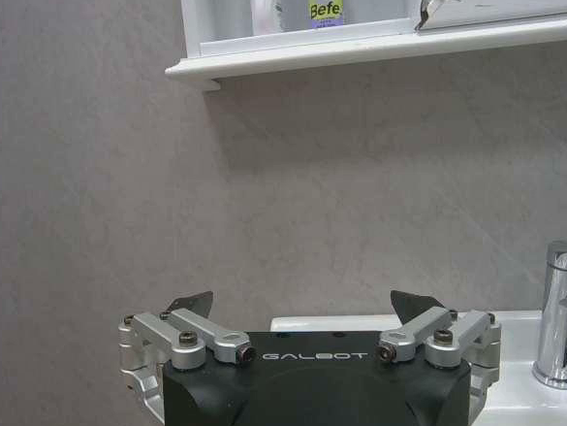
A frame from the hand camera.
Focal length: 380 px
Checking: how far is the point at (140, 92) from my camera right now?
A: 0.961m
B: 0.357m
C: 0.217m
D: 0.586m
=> D
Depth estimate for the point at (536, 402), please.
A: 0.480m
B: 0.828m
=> A
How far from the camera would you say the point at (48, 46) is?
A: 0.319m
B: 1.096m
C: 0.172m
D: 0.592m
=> D
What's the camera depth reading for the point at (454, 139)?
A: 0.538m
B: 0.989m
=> A
